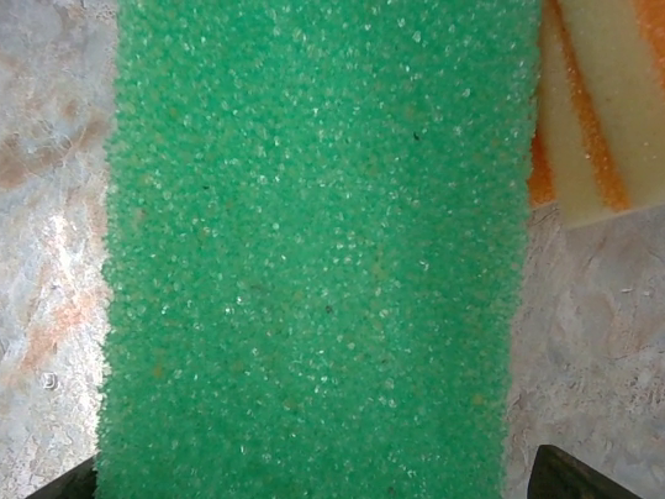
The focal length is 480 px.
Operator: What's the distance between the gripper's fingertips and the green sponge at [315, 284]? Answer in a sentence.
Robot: The straight-line distance between the gripper tips and the green sponge at [315, 284] is 37 millimetres.
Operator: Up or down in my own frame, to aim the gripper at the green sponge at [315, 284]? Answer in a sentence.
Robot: To aim directly at the green sponge at [315, 284], the end effector must shift, in its own frame, up.
